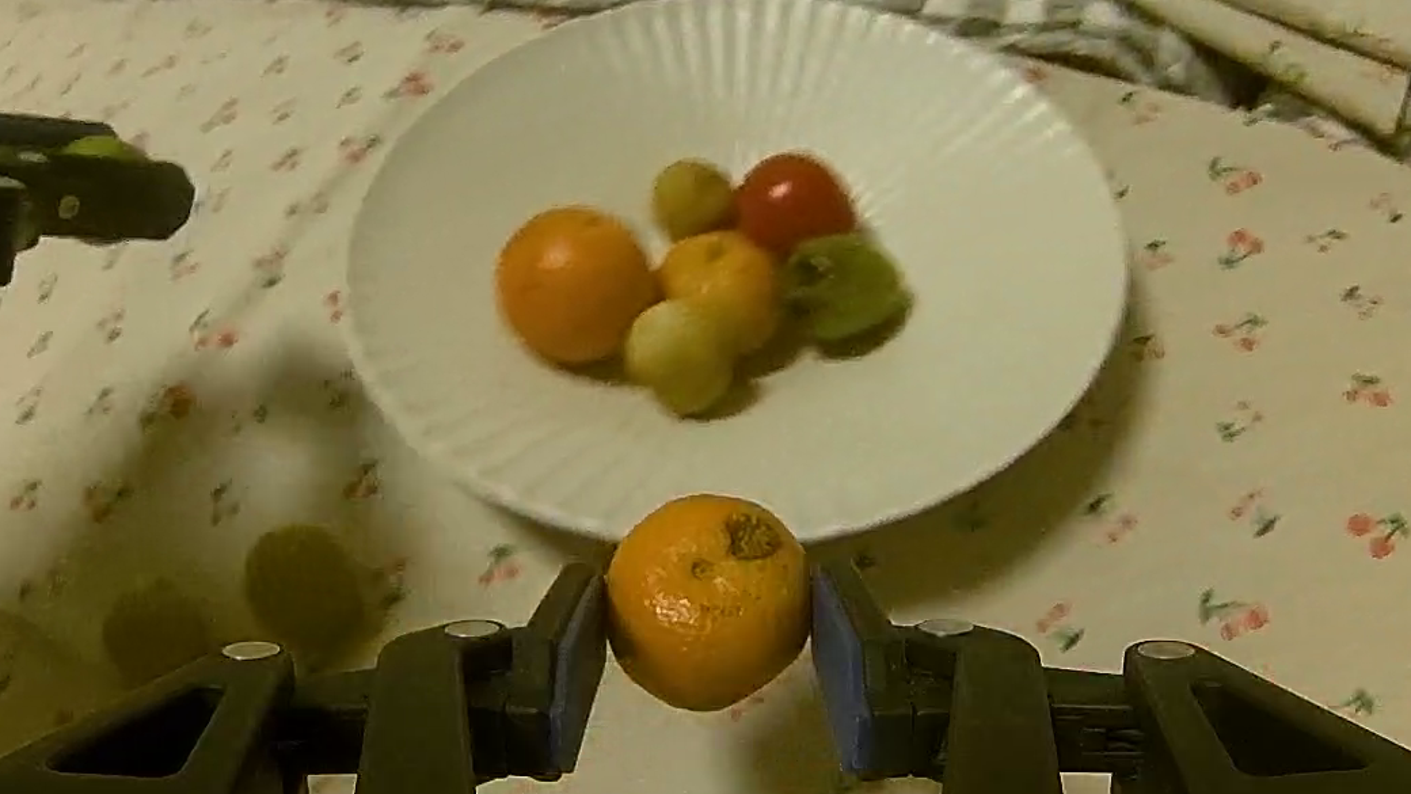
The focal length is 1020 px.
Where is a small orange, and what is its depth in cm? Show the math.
Pixel: (707, 601)
Endpoints: (704, 713), (711, 496)
Size in the image = √((711 - 704)² + (713 - 496)²) = 217 px
Actual size ≈ 2.9 cm
Depth = focal length · actual size / size in the image = 1020 · 2.9 / 217 = 13.6 cm
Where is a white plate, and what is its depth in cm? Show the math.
Pixel: (981, 162)
Endpoints: (348, 259), (1131, 274)
Size in the image = √((1131 - 348)² + (274 - 259)²) = 783 px
Actual size ≈ 20.6 cm
Depth = focal length · actual size / size in the image = 1020 · 20.6 / 783 = 26.8 cm
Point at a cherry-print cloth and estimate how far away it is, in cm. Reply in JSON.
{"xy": [1323, 421], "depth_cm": 24.0}
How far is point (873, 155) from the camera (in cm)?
31.0
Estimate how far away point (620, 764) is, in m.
0.207
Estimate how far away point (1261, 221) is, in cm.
29.2
